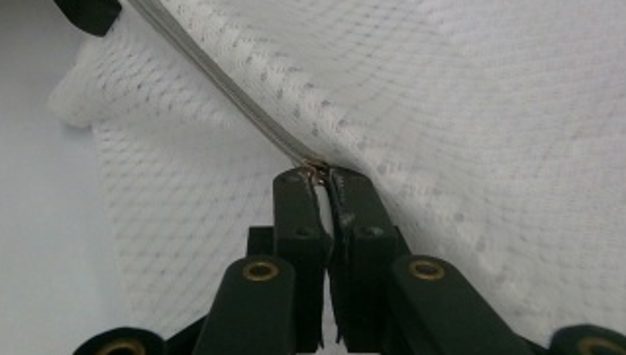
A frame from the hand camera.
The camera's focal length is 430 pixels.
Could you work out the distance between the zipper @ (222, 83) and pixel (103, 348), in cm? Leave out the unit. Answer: 8.8
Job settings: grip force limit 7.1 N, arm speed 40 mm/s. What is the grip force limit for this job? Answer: The grip force limit is 7.1 N.
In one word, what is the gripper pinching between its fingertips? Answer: Zipper
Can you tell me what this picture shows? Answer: A black robotic gripper is closed on the end of a grey zipper that runs along a white mesh fabric lying on a pale surface.
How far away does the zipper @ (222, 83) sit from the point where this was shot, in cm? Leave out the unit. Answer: 12.7
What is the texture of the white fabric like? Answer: It is a mesh with rows of small holes.
